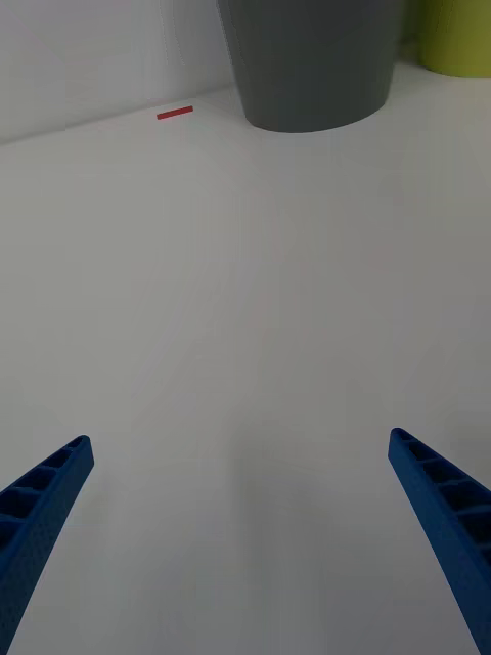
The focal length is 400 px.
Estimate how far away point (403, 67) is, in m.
0.466
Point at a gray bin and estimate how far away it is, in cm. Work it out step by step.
Pixel: (281, 64)
Endpoints: (233, 66), (392, 66)
Apparent size = 392 - 233 = 159 px
Actual size ~ 15.2 cm
Depth = focal length * actual size / apparent size = 400 * 15.2 / 159 = 38.2 cm
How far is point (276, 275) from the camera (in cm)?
26.5
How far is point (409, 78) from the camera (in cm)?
44.2
